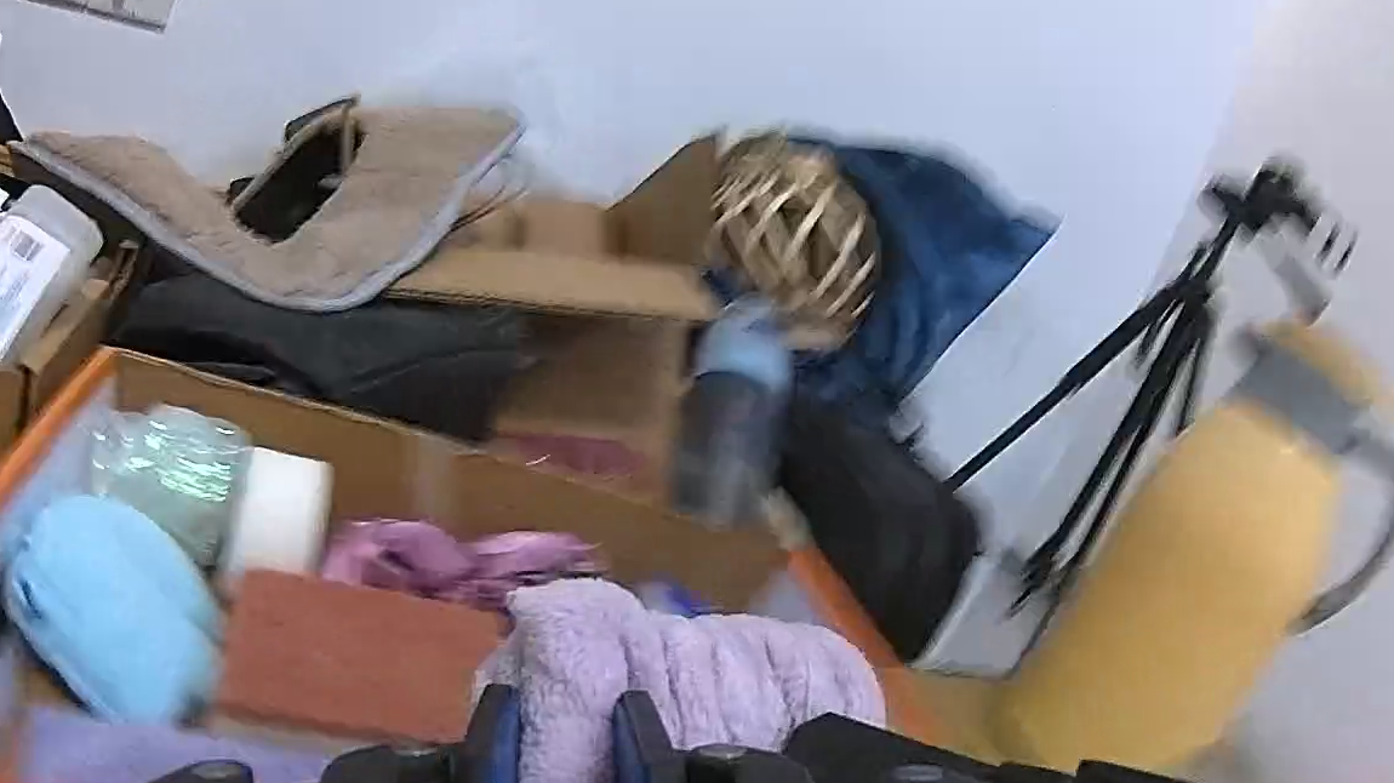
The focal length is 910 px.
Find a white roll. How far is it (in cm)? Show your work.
Position in the image: (285, 510)
Edges: (233, 515), (324, 537)
Apparent span = √((324 − 233)² + (537 − 515)²) = 94 px
Real span ≈ 3.4 cm
Distance = focal length × real span / apparent span = 910 × 3.4 / 94 = 32.9 cm
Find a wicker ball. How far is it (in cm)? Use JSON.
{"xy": [798, 238], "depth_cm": 81.9}
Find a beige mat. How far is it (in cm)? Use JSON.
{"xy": [302, 267], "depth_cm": 44.6}
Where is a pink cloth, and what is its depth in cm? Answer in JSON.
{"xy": [455, 553], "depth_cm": 34.3}
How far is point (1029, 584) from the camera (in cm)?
104.1
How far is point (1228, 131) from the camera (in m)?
1.066
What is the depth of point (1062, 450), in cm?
124.5
